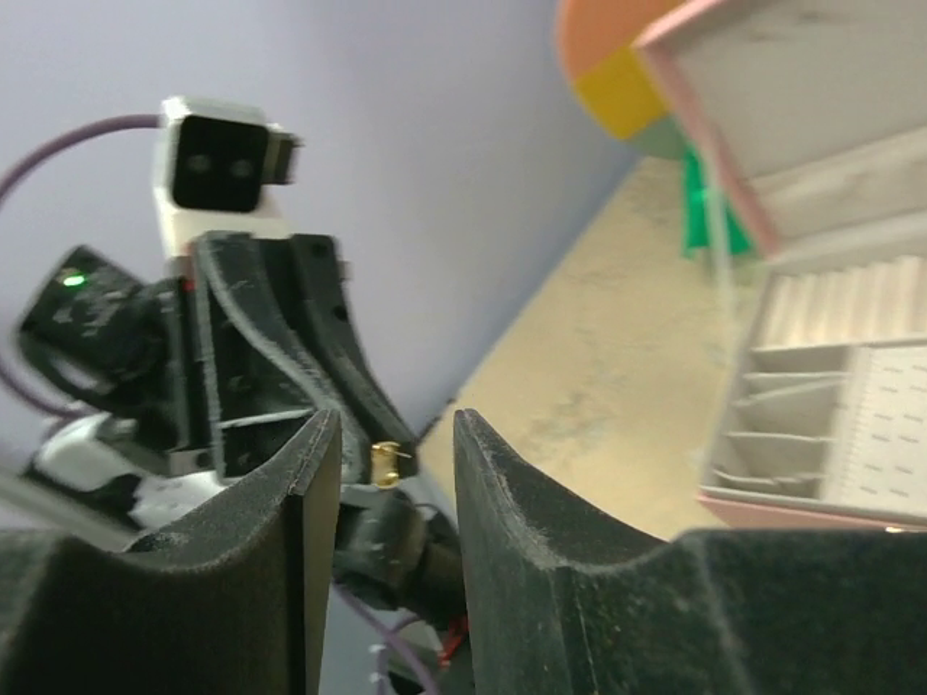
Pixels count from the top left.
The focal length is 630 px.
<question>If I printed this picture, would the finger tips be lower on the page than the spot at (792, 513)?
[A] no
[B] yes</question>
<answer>A</answer>
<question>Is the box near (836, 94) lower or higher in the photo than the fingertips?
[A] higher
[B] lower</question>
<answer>A</answer>
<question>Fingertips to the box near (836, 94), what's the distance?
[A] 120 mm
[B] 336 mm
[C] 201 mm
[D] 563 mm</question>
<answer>B</answer>
